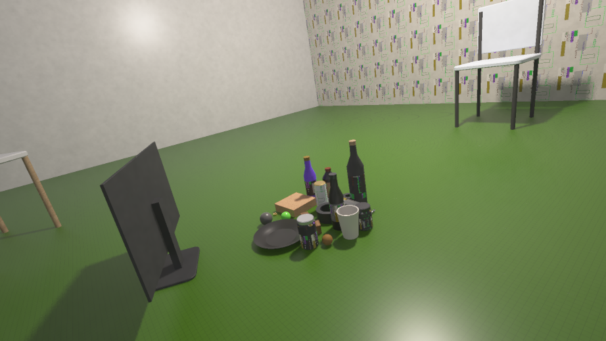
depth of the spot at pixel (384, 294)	0.81 meters.
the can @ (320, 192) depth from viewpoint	1.31 meters.
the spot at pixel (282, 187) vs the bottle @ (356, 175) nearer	The bottle @ (356, 175).
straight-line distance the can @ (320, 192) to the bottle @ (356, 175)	0.17 meters.
